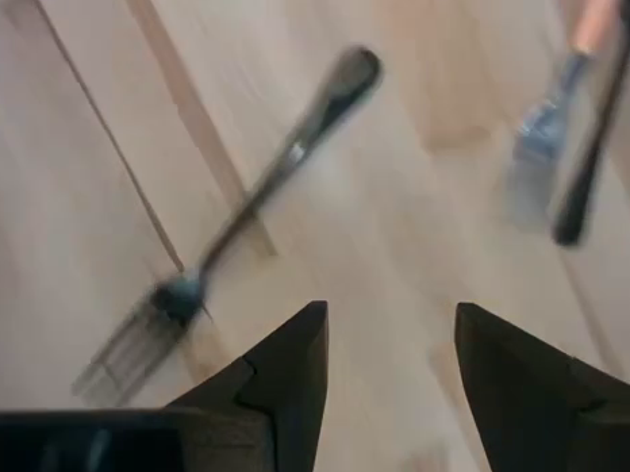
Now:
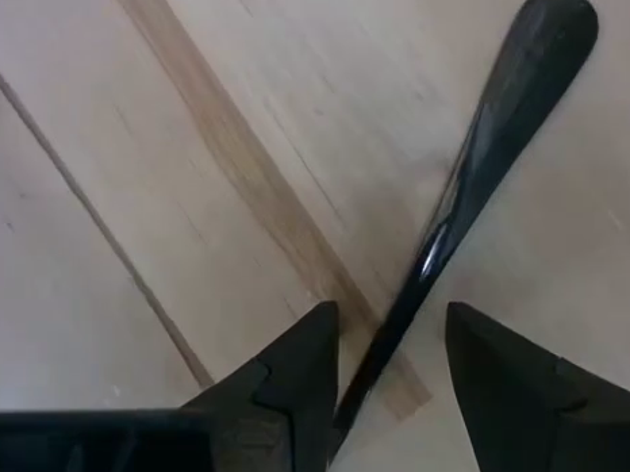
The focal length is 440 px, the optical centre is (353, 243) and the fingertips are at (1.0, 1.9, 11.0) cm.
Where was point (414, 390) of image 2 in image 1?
[268, 244]
